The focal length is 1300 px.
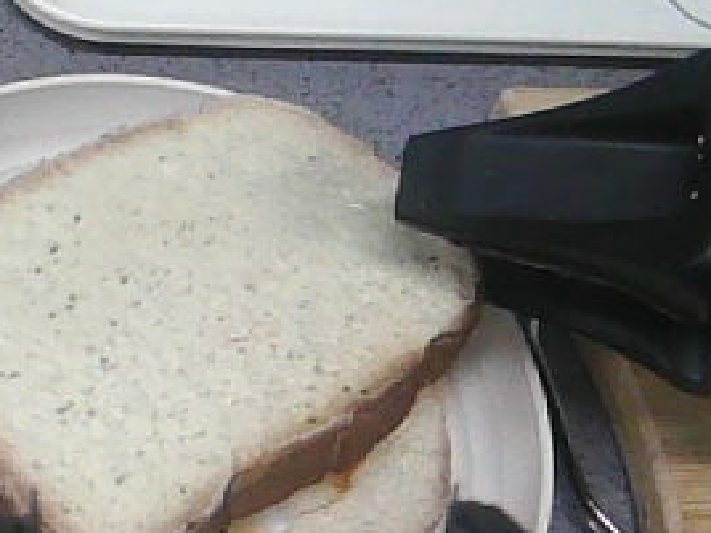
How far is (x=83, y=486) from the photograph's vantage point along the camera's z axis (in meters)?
0.275

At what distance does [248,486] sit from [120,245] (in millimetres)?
70

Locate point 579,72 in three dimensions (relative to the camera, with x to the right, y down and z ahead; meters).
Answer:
(0.077, -0.067, 0.468)

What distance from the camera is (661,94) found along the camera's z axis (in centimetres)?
27.5

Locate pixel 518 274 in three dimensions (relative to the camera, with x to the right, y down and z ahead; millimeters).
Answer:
(40, 2, 326)

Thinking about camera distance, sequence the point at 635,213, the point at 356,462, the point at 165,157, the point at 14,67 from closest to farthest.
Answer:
1. the point at 635,213
2. the point at 356,462
3. the point at 165,157
4. the point at 14,67

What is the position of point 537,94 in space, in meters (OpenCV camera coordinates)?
(0.058, -0.055, 0.428)

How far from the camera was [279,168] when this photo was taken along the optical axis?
350mm

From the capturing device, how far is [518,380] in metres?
0.345

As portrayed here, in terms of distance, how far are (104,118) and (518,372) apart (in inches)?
5.28

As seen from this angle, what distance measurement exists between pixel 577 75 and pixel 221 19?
0.416 feet

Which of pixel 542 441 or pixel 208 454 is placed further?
pixel 542 441

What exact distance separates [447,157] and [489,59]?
0.171 metres

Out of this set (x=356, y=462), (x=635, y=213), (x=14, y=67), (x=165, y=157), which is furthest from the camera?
(x=14, y=67)

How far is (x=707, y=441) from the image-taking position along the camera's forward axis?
36.2cm

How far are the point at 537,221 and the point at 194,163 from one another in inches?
4.10

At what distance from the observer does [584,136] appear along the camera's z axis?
0.286 meters

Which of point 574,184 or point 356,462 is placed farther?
point 356,462

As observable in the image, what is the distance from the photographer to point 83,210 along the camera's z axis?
32.2 centimetres

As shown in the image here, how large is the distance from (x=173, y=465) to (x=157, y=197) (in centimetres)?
8.0

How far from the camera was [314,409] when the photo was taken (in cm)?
29.9

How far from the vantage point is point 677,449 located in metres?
0.358

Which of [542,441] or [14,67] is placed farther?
[14,67]
